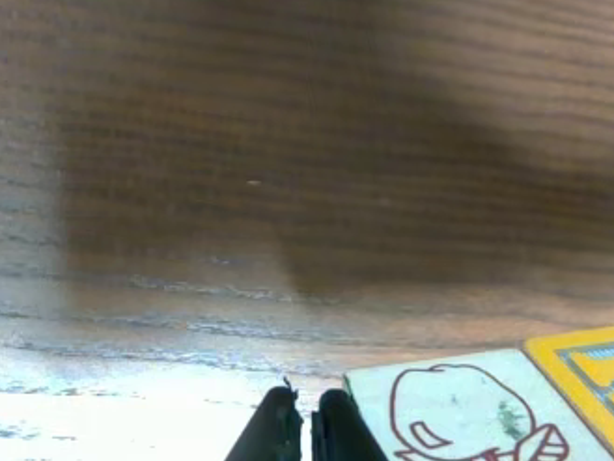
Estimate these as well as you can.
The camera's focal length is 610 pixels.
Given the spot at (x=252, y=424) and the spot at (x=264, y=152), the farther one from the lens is the spot at (x=264, y=152).
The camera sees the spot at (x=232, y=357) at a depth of fourteen centimetres.
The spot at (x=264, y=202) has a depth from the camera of fourteen centimetres.
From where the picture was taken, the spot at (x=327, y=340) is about fourteen centimetres away.
